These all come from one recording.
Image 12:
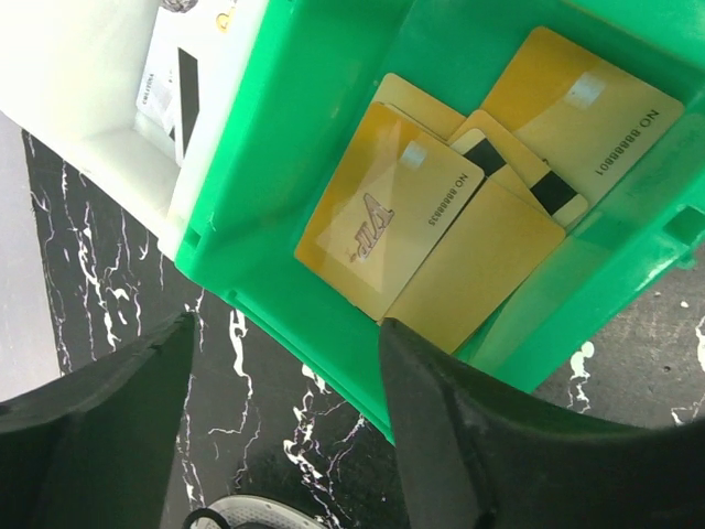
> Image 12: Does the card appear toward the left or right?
Right
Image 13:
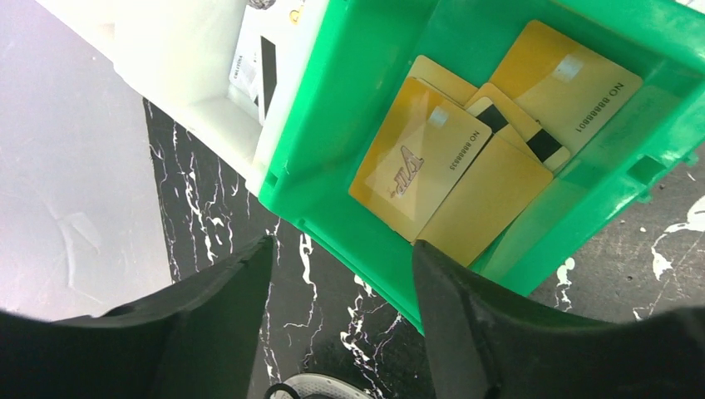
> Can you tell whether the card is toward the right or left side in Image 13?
Right
